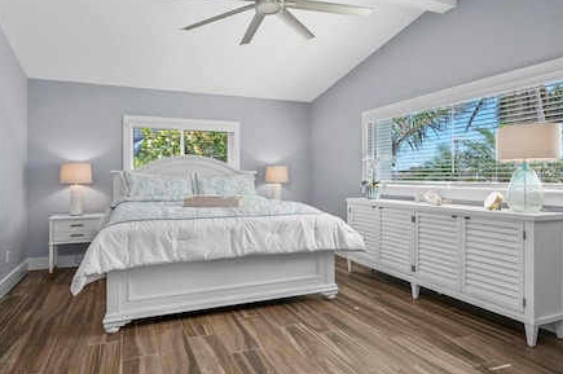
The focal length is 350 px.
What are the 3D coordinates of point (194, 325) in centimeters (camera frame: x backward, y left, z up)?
(-264, 68, -105)

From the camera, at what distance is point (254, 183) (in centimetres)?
515

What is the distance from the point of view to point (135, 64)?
407cm

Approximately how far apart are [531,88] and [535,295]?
161 centimetres

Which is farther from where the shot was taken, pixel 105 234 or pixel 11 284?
pixel 11 284

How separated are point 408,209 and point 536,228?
1060 millimetres

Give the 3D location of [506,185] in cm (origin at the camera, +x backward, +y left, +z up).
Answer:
(-323, -190, 2)

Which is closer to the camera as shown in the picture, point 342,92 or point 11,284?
point 11,284

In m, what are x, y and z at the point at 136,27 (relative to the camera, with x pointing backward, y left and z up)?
(-3.45, 1.54, 1.68)

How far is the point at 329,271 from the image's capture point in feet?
10.9

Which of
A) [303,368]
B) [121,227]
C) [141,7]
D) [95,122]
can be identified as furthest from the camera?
[95,122]

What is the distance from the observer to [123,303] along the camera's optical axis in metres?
2.52

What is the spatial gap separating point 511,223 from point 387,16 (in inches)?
97.3

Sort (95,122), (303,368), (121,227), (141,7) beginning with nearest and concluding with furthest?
(303,368), (121,227), (141,7), (95,122)

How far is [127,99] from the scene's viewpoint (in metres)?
4.54

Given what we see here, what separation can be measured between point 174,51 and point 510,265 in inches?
150

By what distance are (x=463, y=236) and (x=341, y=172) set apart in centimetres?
232

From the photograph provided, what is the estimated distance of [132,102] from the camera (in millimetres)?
4575

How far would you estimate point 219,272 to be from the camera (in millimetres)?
2874

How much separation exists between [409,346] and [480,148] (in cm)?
201

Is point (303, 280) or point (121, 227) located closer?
point (121, 227)

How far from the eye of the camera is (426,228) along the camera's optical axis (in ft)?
10.8

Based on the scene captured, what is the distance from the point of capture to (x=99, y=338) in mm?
2365
